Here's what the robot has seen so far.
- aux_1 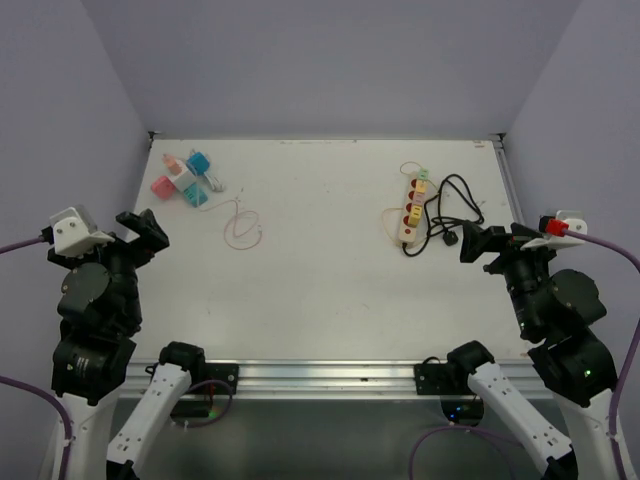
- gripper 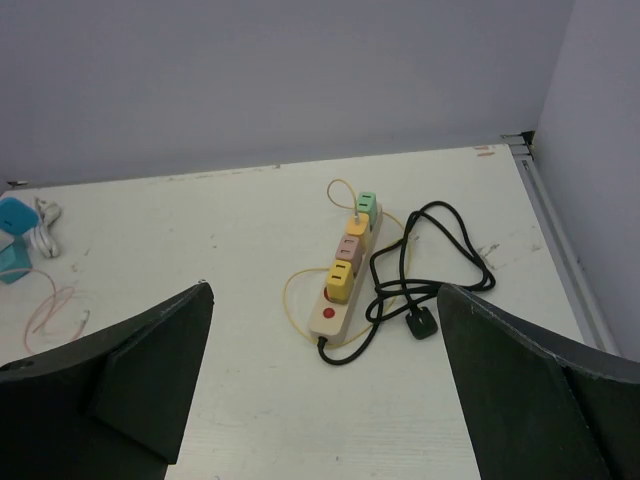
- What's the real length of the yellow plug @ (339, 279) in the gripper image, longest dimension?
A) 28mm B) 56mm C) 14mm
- B
